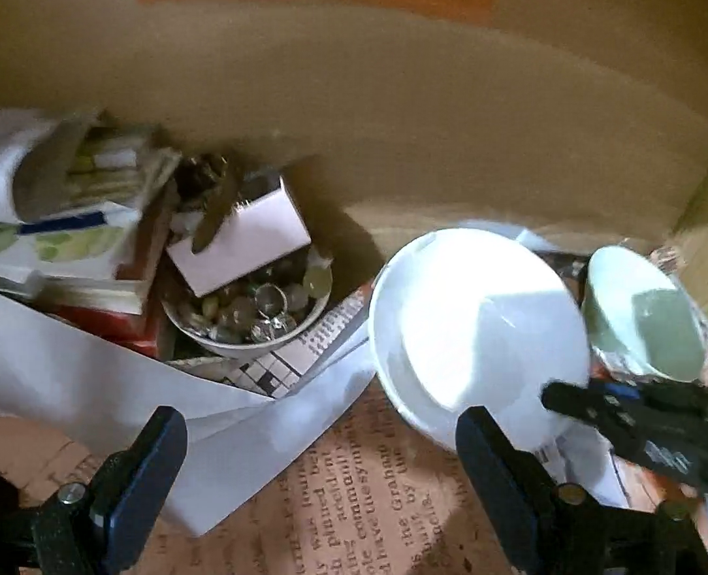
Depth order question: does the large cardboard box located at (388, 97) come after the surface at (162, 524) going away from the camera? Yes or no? Yes
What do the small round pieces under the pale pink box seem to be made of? glass or polished stone
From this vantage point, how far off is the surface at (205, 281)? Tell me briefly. The surface at (205, 281) is at a depth of 0.208 metres.
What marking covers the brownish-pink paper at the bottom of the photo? lines of printed text
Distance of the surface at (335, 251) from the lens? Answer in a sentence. The distance from the camera to the surface at (335, 251) comes out to 0.312 metres.
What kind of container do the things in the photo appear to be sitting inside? a cardboard box
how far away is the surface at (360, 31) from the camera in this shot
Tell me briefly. The camera depth at the surface at (360, 31) is 0.196 metres.
